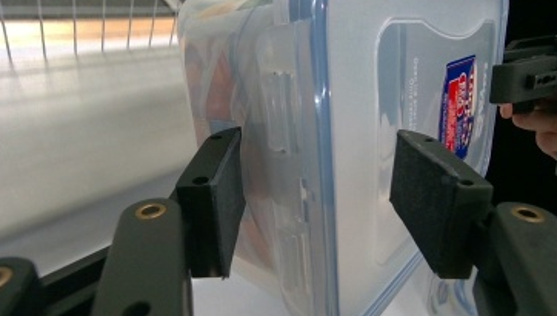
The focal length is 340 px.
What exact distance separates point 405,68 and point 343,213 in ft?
0.25

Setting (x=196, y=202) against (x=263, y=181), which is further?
(x=263, y=181)

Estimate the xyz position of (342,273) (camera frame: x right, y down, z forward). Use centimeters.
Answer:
(2.6, 4.7, 13.4)

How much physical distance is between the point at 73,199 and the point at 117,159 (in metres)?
0.05

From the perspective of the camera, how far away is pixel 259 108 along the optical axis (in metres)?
0.12

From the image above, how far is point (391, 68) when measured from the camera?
141mm

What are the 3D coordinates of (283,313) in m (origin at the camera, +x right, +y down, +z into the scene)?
(0.005, 0.128, 0.272)

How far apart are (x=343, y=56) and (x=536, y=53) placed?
221 millimetres

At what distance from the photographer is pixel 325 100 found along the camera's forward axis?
3.96 inches

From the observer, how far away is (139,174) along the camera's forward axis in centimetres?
28.8

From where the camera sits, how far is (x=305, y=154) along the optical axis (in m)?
0.11

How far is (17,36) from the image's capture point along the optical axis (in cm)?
32.8

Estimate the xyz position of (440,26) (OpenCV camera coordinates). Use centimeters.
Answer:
(8.6, -6.9, 17.2)

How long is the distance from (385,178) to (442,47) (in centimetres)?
8.3

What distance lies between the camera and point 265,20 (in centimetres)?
10.5

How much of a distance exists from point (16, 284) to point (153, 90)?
31.5cm

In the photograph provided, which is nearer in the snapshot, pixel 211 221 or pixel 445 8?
pixel 211 221

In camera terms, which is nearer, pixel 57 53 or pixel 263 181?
pixel 263 181

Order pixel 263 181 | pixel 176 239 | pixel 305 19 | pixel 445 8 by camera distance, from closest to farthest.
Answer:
1. pixel 176 239
2. pixel 305 19
3. pixel 263 181
4. pixel 445 8

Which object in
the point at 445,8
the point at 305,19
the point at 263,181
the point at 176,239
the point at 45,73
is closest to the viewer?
the point at 176,239

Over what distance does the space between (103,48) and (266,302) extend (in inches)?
11.92

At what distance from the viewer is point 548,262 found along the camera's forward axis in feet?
0.19

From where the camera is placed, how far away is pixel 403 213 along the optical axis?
0.11 m
